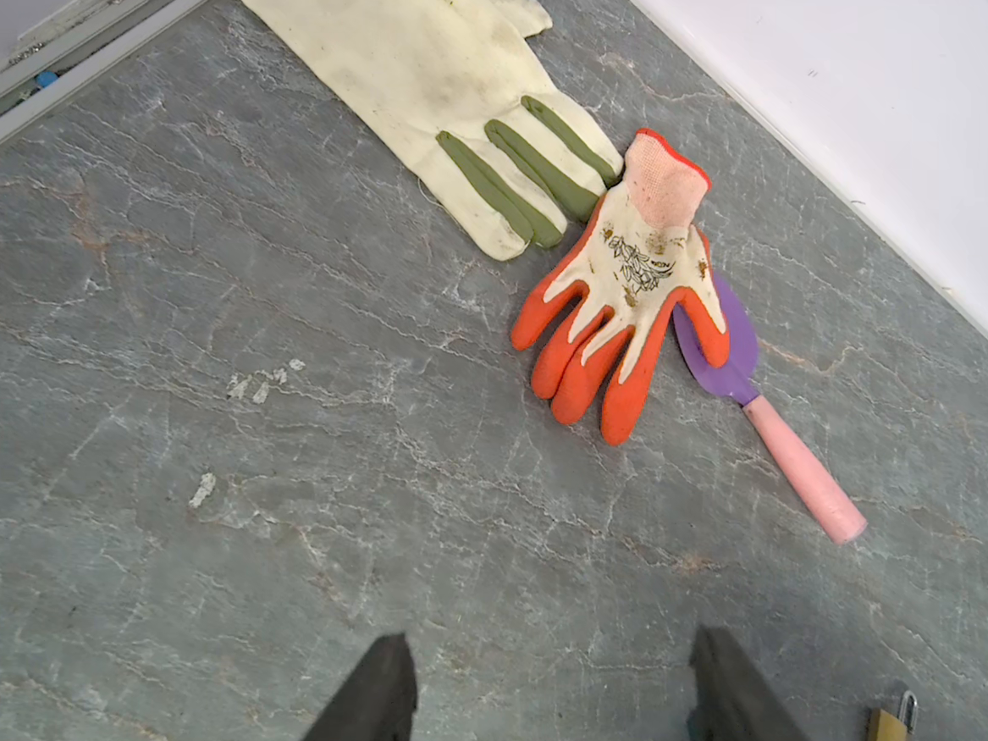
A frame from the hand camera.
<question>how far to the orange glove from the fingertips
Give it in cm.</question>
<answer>31.2 cm.</answer>
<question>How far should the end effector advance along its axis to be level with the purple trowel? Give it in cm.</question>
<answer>28.8 cm.</answer>
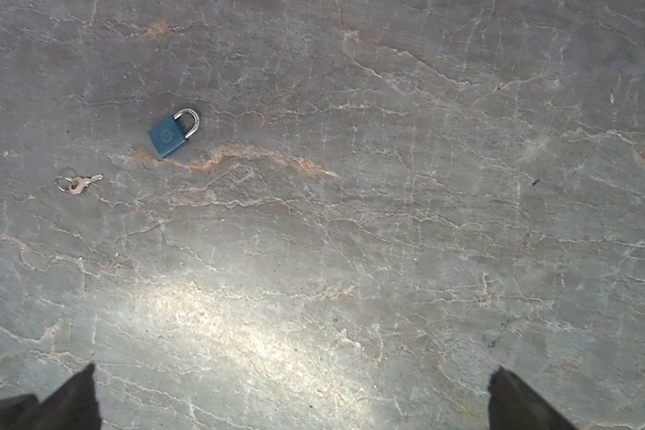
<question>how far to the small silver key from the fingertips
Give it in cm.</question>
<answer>32.0 cm.</answer>
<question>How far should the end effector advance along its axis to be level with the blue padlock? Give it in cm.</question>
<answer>24.2 cm.</answer>
